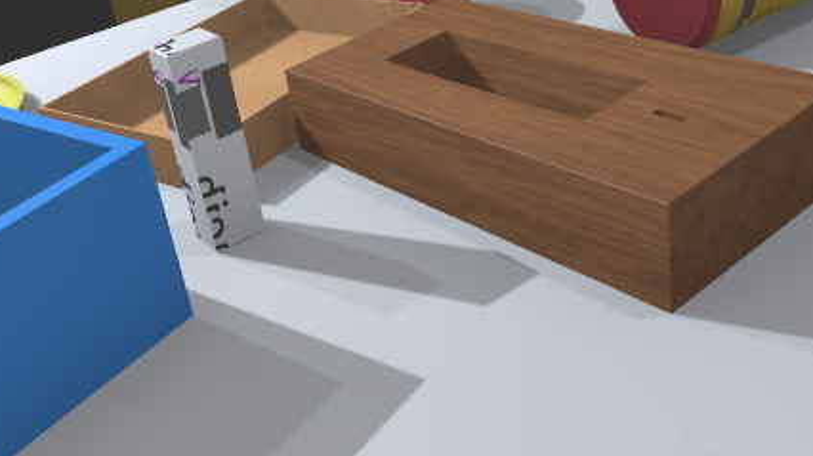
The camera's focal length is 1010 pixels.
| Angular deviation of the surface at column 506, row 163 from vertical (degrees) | 0 |
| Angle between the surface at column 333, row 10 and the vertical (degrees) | 0 |
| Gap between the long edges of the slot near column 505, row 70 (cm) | 4.1 |
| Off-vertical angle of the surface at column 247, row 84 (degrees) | 90 |
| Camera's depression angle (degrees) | 32 |
